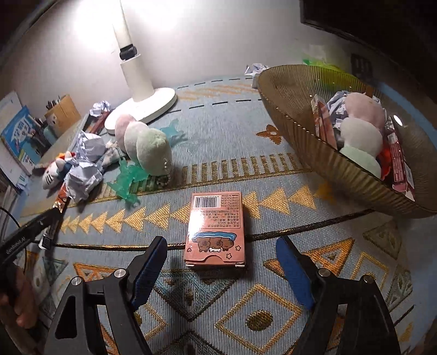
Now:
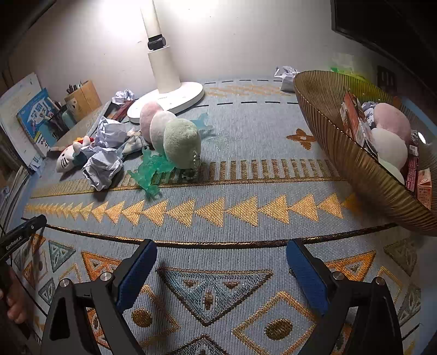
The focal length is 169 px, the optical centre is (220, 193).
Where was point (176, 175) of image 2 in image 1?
[152, 182]
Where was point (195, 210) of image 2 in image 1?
[170, 214]
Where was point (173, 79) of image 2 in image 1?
[146, 87]
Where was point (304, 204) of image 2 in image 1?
[275, 199]
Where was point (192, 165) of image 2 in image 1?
[164, 171]
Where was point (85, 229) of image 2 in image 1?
[74, 241]
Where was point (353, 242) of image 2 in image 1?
[329, 231]
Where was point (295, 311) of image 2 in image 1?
[273, 302]
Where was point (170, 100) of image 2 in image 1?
[144, 108]
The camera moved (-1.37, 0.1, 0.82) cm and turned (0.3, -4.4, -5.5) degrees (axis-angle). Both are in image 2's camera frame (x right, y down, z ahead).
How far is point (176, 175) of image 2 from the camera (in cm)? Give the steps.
In image 1: (152, 182)
Lens distortion: small
Without the rotation = (152, 182) rotated by (-0.3, 4.4, 5.5) degrees = (168, 177)
Shift in x = 168 - 176 = -8 px, too small to triangulate
Depth ~ 17.0 cm
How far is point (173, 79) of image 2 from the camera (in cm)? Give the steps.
In image 1: (146, 87)
Lens distortion: too large to triangulate
Depth ~ 27.3 cm
